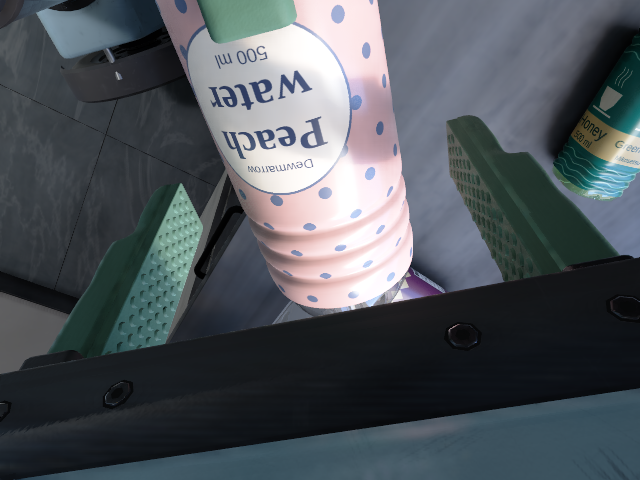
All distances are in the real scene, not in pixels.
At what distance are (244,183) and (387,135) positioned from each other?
49mm

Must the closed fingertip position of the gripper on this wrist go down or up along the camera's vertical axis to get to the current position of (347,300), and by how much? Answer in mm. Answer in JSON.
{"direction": "down", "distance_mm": 44}

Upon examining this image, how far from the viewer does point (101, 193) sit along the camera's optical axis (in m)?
1.45

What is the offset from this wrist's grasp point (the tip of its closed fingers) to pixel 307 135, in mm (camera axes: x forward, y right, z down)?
(-24, -2, -9)

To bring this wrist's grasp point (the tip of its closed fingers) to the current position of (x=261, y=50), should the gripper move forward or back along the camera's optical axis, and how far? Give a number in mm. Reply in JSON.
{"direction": "back", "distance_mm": 38}

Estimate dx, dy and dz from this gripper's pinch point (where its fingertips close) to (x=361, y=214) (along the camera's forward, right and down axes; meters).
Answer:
(-0.003, 0.016, 0.013)

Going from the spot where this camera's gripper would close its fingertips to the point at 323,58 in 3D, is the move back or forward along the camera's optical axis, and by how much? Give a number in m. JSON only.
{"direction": "back", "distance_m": 0.034}

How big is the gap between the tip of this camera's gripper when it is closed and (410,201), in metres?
0.35

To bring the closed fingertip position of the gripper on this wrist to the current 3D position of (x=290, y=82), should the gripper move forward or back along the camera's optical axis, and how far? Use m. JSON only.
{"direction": "back", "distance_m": 0.033}

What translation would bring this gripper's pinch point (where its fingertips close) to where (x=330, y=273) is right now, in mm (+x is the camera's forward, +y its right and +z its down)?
(8, 5, 33)

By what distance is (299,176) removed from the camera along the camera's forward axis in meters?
0.14

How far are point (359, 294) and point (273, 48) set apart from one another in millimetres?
92

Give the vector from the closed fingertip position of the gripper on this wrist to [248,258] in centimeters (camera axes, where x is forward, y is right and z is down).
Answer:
(37.8, -8.4, 4.3)

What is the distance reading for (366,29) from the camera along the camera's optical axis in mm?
122

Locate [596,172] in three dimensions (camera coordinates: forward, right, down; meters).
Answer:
(0.402, 0.252, -0.061)

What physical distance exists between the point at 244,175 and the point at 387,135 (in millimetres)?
48

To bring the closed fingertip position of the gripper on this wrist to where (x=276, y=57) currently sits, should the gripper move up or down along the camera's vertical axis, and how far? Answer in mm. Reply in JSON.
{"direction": "up", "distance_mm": 26}

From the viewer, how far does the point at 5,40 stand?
3.820 feet

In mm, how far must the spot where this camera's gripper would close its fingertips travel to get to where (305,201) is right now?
14

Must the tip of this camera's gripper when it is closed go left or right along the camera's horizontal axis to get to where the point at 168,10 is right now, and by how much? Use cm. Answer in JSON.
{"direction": "left", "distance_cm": 3.8}
